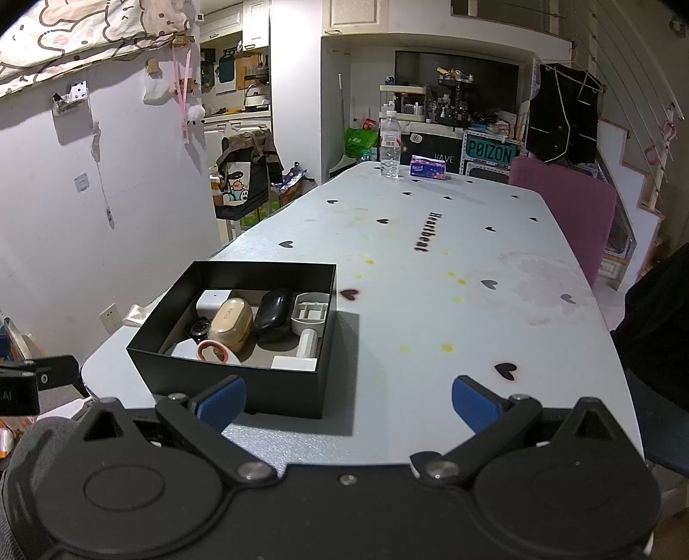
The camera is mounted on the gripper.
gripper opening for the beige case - 46 millimetres
